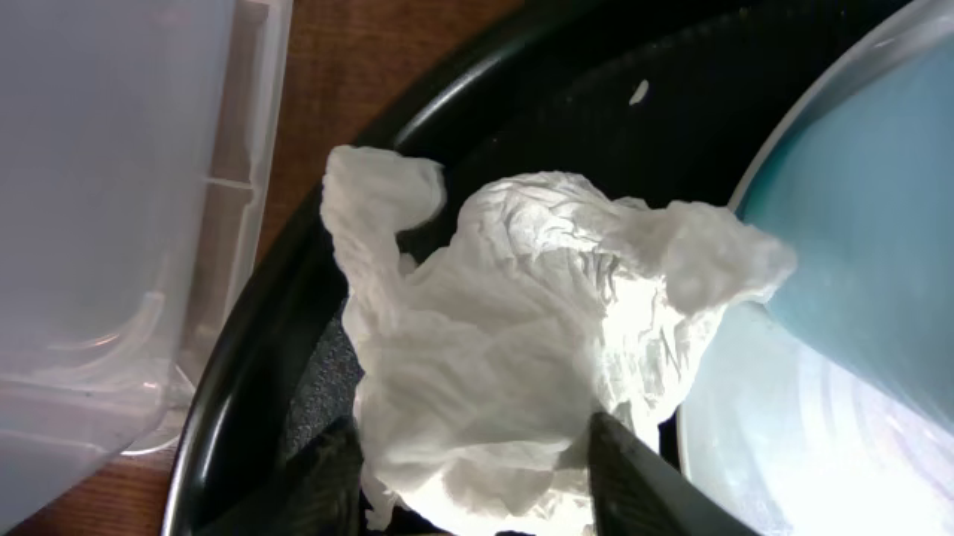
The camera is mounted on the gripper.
Input: Please estimate the fingertips' distance from the white tissue. [inches] Roughly is fine.
Output: 1 inch
